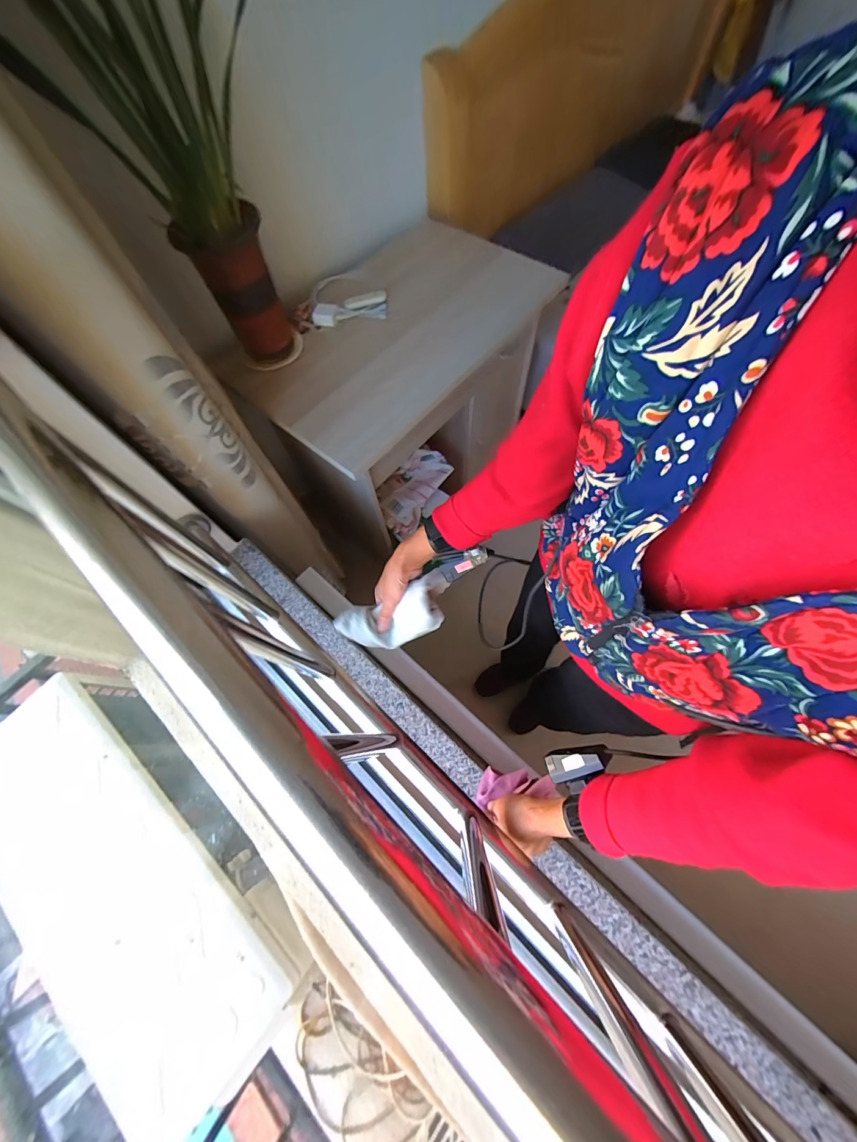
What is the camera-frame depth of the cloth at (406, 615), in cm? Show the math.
Edges: (338, 632), (447, 584)
Real size parallel to the image plane ≈ 18.4 cm
Apparent size = √((447 - 338)² + (632 - 584)²) = 119 px
Focal length ≈ 380 px
Distance = focal length · real size / apparent size = 380 · 18.4 / 119 = 58.8 cm
